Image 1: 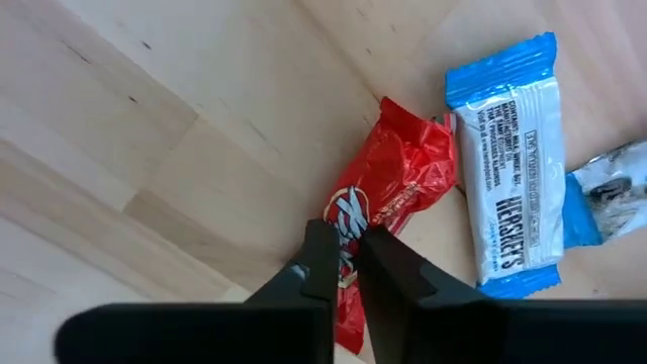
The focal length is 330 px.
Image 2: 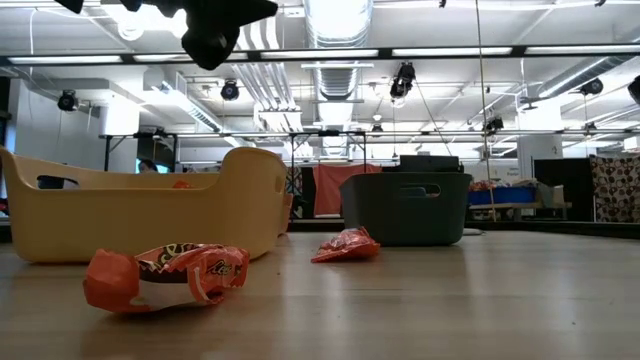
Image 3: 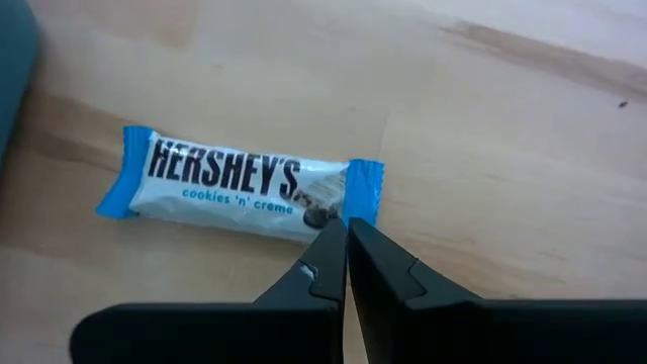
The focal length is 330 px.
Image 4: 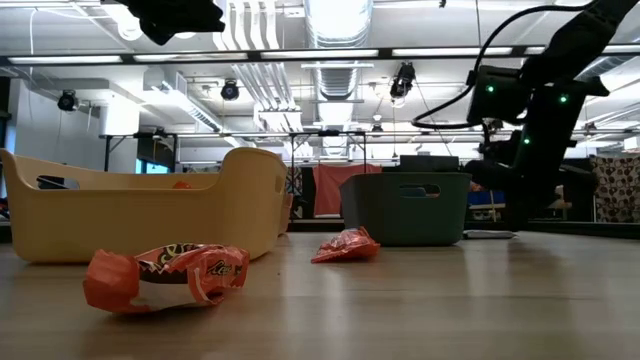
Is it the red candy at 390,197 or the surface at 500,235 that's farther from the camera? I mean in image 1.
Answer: The surface at 500,235 is further.
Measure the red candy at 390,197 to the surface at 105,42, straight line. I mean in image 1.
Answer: Roughly 8.8cm in a straight line.
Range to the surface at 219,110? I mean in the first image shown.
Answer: The depth is 9.8cm.
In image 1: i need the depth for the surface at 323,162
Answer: Somewhere near 10.7cm.
